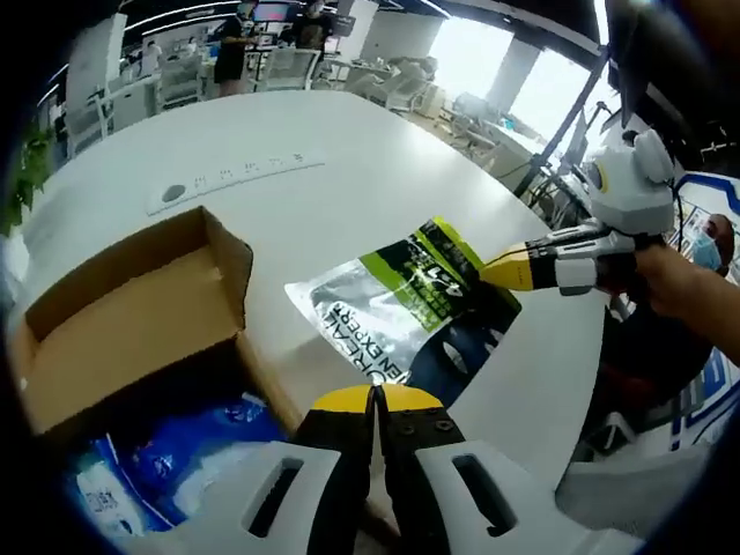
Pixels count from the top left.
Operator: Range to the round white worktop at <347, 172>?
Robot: Looks like 36.9 cm.
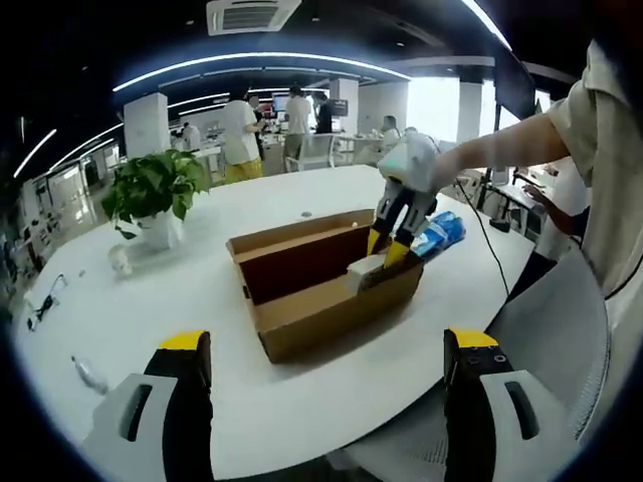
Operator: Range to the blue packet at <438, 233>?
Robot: Looks like 53.3 cm.
